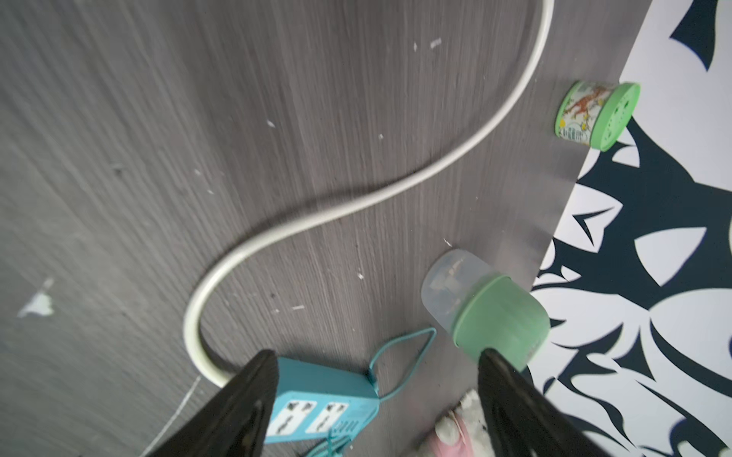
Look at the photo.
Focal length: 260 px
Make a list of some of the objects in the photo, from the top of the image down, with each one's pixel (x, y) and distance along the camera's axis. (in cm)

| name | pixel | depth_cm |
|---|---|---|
| green plastic container | [594, 115] | 27.5 |
| white cable | [198, 300] | 14.5 |
| green plastic container | [482, 308] | 23.9 |
| teal power strip | [312, 401] | 21.4 |
| pink plush toy | [462, 432] | 63.7 |

